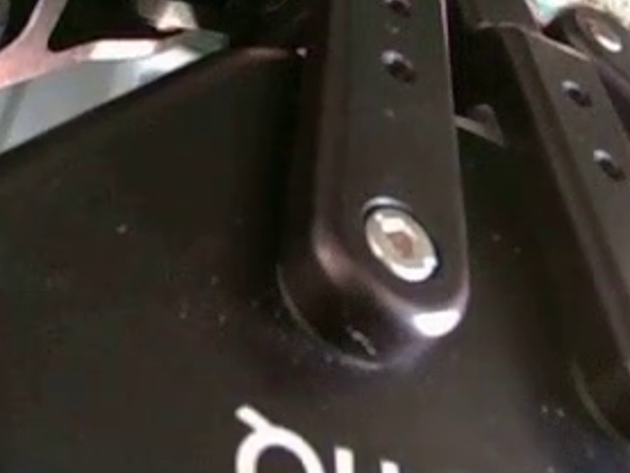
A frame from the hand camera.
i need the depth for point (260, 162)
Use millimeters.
74 millimeters
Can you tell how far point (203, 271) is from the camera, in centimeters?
6.3 centimeters
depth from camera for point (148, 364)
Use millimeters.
57 millimeters
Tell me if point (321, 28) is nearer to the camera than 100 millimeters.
Yes
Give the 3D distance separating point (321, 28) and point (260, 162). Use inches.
0.7 inches
